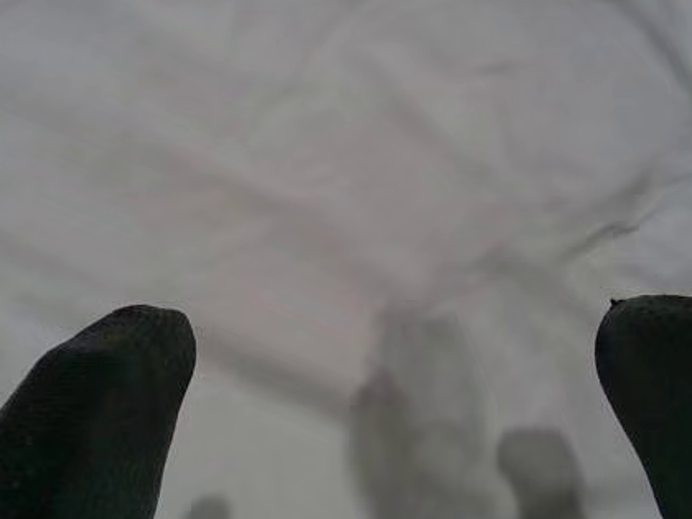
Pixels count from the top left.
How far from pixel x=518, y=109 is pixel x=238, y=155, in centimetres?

~10.3 cm

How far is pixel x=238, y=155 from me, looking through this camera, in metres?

Looks like 0.244 m.

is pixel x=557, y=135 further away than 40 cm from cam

no

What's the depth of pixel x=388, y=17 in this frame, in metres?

It's roughly 0.266 m from the lens.

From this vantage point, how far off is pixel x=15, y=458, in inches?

Depth: 2.4 in.

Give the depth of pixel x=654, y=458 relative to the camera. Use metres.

Depth: 0.088 m.

